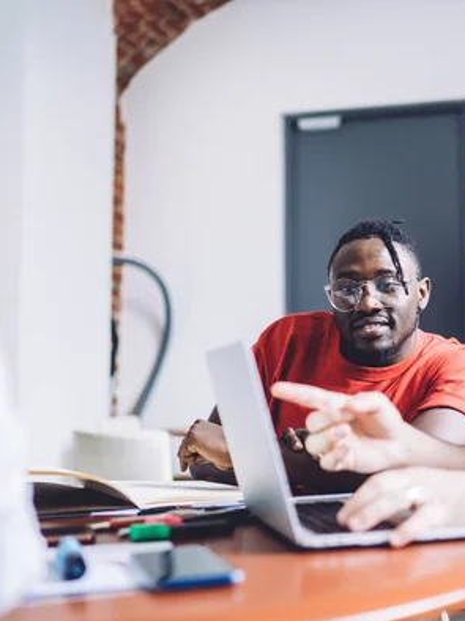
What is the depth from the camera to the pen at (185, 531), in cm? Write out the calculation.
Edge pixels: (124, 534), (233, 528)
Physical size across the view: about 14.1 cm
Size in the image = sqrt((233 - 124)^2 + (534 - 528)^2) = 109 px
Focal length: about 840 px
Depth = focal length * physical size / size in the image = 840 * 14.1 / 109 = 108.7 cm
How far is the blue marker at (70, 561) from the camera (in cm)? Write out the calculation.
Edge pixels: (70, 536), (70, 581)
Physical size across the view: about 4.4 cm
Size in the image = 581 - 536 = 45 px
Depth = focal length * physical size / size in the image = 840 * 4.4 / 45 = 82.1 cm
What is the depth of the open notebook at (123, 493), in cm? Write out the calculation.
Edge pixels: (33, 491), (241, 492)
Physical size across the view: about 32.6 cm
Size in the image = sqrt((241 - 33)^2 + (492 - 491)^2) = 208 px
Depth = focal length * physical size / size in the image = 840 * 32.6 / 208 = 131.7 cm
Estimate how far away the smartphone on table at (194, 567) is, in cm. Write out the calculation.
Edge pixels: (142, 577), (238, 569)
Physical size across the view: about 9.4 cm
Size in the image = sqrt((238 - 142)^2 + (577 - 569)^2) = 96 px
Depth = focal length * physical size / size in the image = 840 * 9.4 / 96 = 82.2 cm
